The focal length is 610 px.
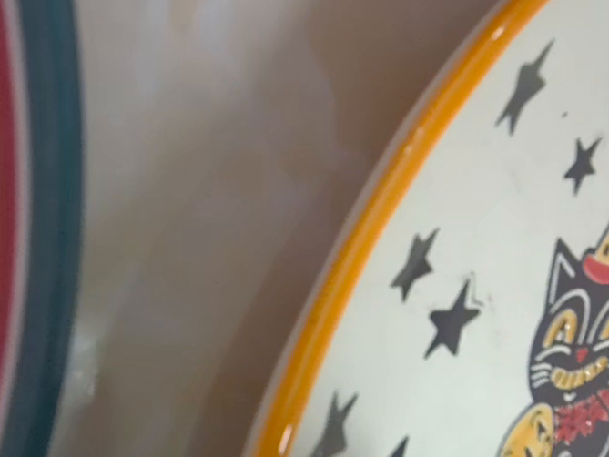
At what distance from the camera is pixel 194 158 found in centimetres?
8.7

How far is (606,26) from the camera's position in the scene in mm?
103

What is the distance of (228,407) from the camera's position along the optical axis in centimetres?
10.0

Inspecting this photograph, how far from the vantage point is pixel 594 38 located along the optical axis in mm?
103

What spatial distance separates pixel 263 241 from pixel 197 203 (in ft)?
0.043

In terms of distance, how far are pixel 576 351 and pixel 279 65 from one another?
96 millimetres

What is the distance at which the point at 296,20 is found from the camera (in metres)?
0.091

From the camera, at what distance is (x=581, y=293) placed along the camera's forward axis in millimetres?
134

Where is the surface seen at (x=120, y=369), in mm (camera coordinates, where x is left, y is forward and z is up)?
(26, 88, -19)

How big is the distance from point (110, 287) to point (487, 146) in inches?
2.34

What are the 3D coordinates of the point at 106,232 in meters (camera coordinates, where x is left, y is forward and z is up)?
(0.026, 0.082, -0.001)

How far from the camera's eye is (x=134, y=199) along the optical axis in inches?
3.28

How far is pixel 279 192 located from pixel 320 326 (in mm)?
28

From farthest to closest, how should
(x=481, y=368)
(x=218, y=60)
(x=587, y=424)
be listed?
(x=587, y=424), (x=481, y=368), (x=218, y=60)

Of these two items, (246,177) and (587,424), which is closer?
(246,177)

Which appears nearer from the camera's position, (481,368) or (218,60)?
(218,60)

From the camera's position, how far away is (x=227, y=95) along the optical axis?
0.088 meters

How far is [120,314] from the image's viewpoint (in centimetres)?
8.6

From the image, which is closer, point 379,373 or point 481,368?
point 379,373

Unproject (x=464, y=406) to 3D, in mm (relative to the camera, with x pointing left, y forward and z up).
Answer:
(-31, 119, -33)

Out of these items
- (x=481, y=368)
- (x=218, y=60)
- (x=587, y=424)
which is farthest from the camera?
(x=587, y=424)

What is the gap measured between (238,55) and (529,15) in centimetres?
4.1
